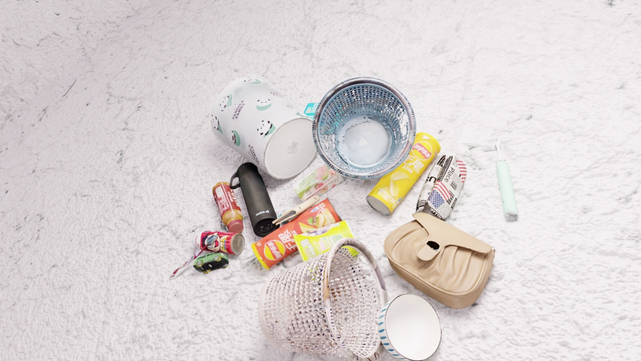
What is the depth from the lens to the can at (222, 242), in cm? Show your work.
Opposite edges: (193, 239), (244, 245)
Actual size across the view ≈ 13.2 cm
Size in the image = √((244 - 193)² + (245 - 239)²) = 51 px
Focal length ≈ 460 px
Distance from the camera = focal length × actual size / size in the image = 460 × 13.2 / 51 = 119.1 cm
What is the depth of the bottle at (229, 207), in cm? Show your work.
Opposite edges: (218, 182), (238, 233)
Actual size across the view ≈ 14.8 cm
Size in the image = √((238 - 218)² + (233 - 182)²) = 55 px
Distance from the camera = focal length × actual size / size in the image = 460 × 14.8 / 55 = 123.8 cm
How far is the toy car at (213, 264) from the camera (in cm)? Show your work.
Opposite edges: (193, 266), (227, 257)
Actual size across the view ≈ 8.9 cm
Size in the image = √((227 - 193)² + (266 - 257)²) = 35 px
Distance from the camera = focal length × actual size / size in the image = 460 × 8.9 / 35 = 117.0 cm
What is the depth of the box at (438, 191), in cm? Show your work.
Opposite edges: (456, 157), (431, 214)
Actual size across the view ≈ 14.0 cm
Size in the image = √((456 - 431)² + (214 - 157)²) = 62 px
Distance from the camera = focal length × actual size / size in the image = 460 × 14.0 / 62 = 103.9 cm
